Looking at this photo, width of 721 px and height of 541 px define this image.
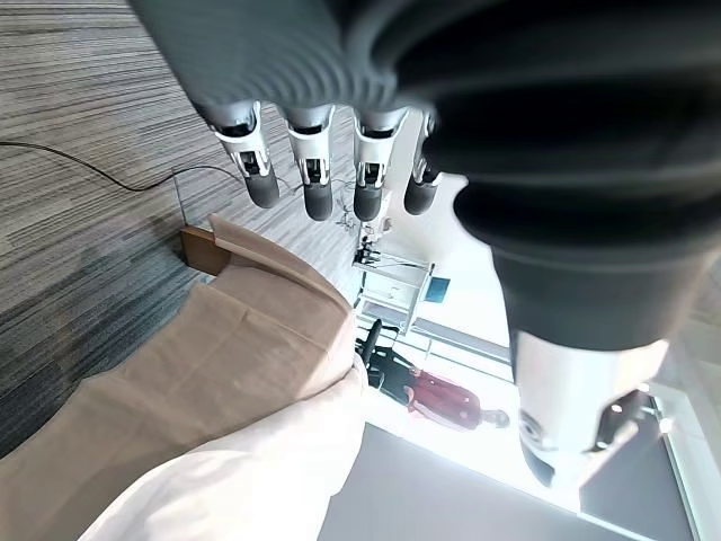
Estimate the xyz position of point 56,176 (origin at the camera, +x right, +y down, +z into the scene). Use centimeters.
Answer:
(-59.4, -22.0, 67.6)

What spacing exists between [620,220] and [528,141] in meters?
0.024

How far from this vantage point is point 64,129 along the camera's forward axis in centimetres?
66.5

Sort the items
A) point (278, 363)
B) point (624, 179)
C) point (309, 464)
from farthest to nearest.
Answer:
1. point (278, 363)
2. point (309, 464)
3. point (624, 179)

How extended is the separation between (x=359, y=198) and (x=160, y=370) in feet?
1.936

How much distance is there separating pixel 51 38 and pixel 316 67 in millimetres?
844

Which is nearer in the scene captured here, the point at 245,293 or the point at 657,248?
the point at 657,248

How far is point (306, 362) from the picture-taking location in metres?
0.694

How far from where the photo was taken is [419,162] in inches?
5.50

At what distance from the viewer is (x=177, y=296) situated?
107.8 cm

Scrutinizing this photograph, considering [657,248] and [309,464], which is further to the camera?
[309,464]

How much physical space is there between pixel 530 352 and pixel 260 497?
1.655 ft

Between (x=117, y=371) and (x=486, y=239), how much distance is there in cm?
68.8

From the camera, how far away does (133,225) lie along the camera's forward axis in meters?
0.865

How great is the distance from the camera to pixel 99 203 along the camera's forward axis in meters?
0.769

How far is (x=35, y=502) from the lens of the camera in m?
0.438

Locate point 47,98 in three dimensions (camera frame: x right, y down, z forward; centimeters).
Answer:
(-56.8, -34.3, 62.2)

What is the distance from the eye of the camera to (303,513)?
571 mm

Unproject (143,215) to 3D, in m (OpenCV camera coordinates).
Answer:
(-0.557, -0.188, 0.883)

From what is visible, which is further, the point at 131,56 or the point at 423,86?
the point at 131,56

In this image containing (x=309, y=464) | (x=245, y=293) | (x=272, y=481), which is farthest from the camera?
(x=245, y=293)

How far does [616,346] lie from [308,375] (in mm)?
623

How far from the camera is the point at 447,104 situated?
70 millimetres
